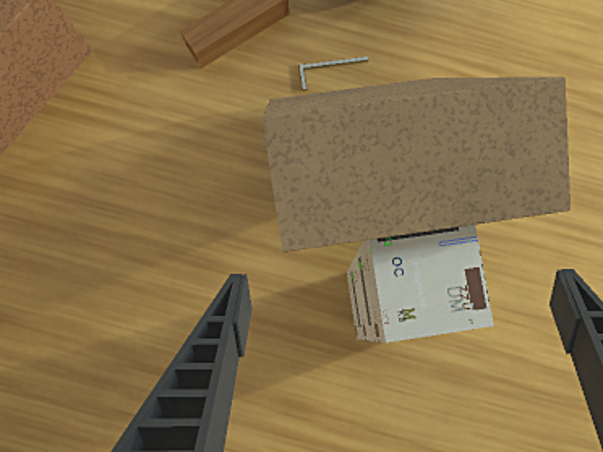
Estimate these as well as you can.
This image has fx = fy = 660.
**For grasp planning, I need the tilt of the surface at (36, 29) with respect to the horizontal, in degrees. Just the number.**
90

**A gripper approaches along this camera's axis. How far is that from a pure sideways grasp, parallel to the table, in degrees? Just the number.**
81

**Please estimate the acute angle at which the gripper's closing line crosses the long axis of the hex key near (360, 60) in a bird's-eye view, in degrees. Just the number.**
8

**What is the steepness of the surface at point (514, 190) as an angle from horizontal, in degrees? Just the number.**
22

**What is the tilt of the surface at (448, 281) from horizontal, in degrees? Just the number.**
0

